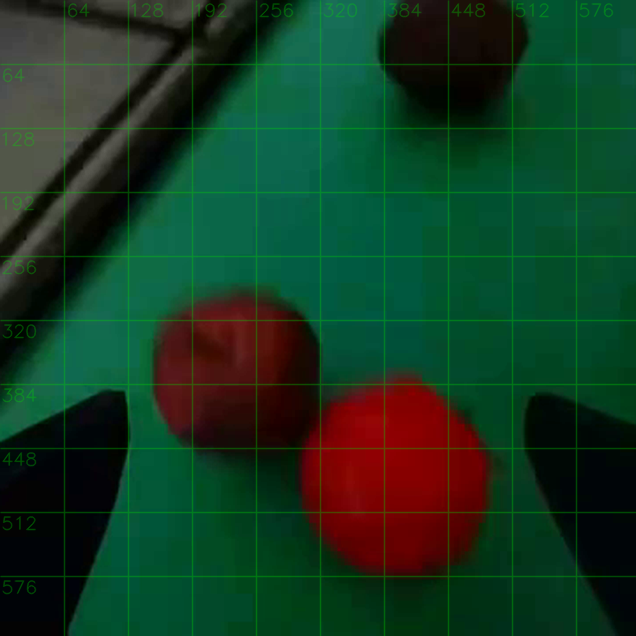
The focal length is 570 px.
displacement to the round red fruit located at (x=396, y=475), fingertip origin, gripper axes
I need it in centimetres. right: 2.5, down: 5.3 and forward: 5.9
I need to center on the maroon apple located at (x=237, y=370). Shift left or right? left
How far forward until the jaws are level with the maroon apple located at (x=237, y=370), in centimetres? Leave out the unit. 8.7
